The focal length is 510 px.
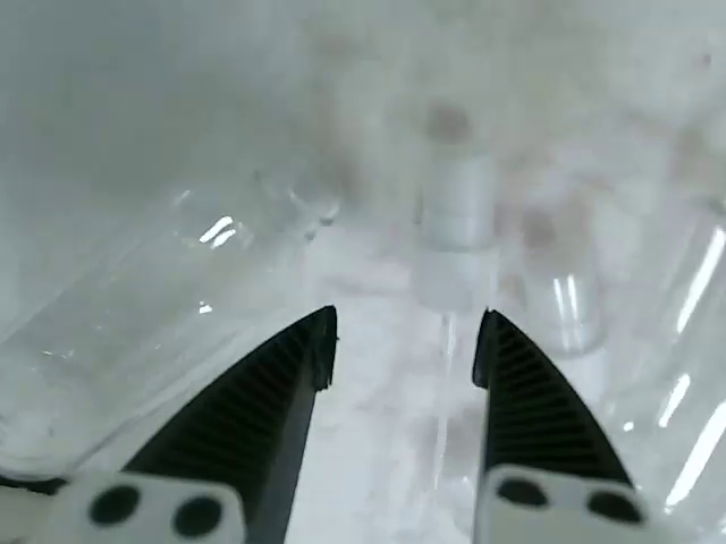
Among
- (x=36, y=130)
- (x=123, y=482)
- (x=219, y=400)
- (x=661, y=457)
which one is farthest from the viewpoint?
(x=661, y=457)

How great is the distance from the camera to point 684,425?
174 millimetres

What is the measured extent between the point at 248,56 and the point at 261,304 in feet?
0.231

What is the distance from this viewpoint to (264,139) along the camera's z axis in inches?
5.42

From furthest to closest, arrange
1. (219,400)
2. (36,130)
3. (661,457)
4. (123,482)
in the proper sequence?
(661,457) → (36,130) → (219,400) → (123,482)

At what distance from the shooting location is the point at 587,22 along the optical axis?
12.5cm

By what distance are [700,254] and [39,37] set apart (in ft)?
0.621

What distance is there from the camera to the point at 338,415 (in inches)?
6.91

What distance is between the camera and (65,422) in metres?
0.176

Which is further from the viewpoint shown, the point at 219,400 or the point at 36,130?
the point at 36,130

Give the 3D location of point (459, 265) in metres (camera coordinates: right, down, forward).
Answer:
(0.026, -0.002, 0.152)

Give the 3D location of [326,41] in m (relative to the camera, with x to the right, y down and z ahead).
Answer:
(-0.011, -0.058, 0.128)

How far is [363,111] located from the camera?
134 millimetres

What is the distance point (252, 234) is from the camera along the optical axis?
0.488 ft

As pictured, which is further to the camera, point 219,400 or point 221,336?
point 221,336

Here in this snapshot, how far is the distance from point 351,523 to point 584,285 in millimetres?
123

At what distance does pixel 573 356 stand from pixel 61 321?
0.529 ft

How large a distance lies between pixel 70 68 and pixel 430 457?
0.161 m

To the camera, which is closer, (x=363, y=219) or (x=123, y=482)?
(x=123, y=482)

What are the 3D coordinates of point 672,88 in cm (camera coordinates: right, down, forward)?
(7.7, -4.7, 13.1)

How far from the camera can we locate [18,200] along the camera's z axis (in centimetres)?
14.6

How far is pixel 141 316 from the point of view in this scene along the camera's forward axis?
0.524 ft

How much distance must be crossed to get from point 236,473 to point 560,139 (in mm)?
113
